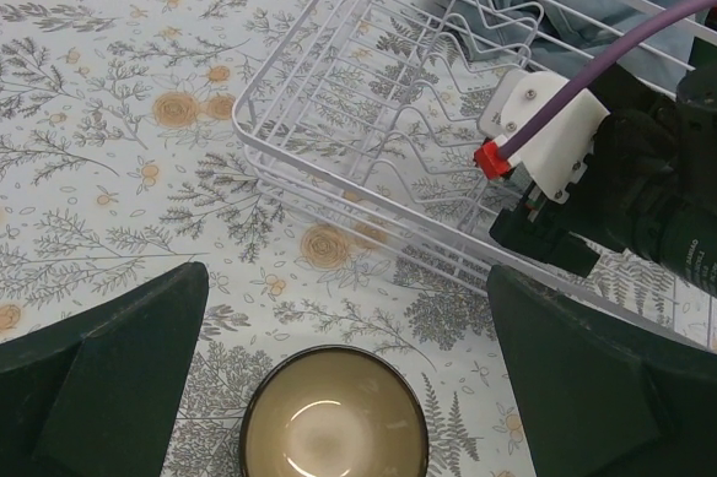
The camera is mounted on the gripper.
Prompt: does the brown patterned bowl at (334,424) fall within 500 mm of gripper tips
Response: yes

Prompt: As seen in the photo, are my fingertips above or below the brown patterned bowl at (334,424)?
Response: above

